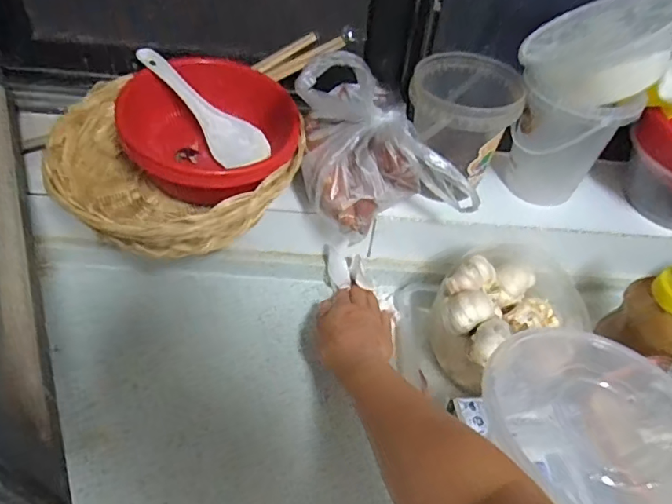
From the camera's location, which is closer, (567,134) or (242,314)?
(567,134)

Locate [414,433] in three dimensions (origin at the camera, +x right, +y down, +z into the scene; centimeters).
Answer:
(5.7, 13.2, 36.6)

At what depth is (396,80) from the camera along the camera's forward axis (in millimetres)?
645

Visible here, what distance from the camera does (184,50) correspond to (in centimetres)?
65.3

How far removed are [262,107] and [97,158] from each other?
198 millimetres

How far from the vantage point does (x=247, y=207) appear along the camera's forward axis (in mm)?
473

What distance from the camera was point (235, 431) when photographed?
0.510 m

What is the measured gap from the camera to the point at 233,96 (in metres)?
0.563

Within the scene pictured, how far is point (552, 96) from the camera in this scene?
0.504 metres

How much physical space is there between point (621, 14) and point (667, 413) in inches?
14.47

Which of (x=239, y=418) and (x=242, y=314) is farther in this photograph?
(x=242, y=314)

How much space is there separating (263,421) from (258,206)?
22.1 cm

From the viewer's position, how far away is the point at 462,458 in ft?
1.089

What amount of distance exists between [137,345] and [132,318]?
39 mm

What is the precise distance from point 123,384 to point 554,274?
19.44 inches

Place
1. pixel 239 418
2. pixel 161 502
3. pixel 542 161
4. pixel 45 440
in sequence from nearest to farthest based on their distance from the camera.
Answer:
pixel 45 440, pixel 161 502, pixel 239 418, pixel 542 161

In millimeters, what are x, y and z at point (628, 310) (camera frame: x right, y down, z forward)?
(319, 64, 549)

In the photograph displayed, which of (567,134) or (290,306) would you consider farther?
(290,306)

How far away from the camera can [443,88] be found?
1.944 feet

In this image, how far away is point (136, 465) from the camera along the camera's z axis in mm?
487

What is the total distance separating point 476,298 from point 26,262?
0.410m

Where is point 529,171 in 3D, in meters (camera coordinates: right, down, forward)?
(0.230, -0.096, 0.599)

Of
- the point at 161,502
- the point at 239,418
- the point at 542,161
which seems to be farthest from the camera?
the point at 542,161
